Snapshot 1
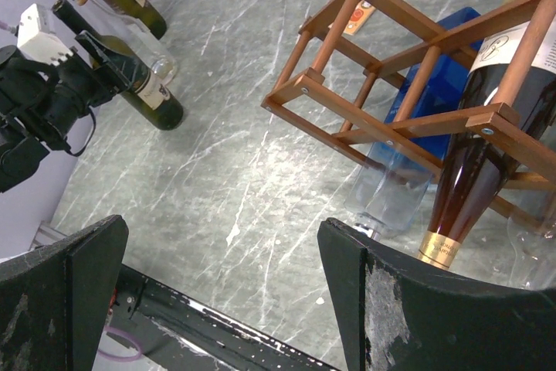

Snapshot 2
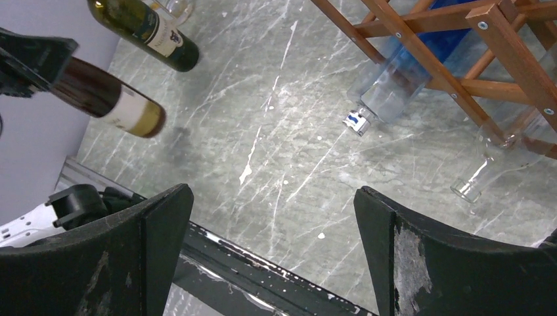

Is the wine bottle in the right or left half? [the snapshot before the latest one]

Right

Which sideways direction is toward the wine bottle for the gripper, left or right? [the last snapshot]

Left

